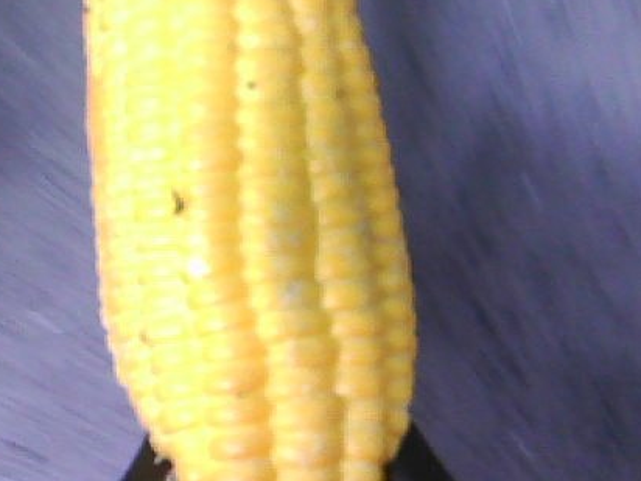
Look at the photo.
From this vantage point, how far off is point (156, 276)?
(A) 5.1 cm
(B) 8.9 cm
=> B
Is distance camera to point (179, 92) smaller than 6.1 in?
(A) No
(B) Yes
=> B
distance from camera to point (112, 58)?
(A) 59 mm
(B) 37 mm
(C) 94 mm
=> C
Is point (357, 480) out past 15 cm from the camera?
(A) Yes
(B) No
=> B
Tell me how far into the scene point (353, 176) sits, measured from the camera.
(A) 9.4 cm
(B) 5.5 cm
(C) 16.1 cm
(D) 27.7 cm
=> A
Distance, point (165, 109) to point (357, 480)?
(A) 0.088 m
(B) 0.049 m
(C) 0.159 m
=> B
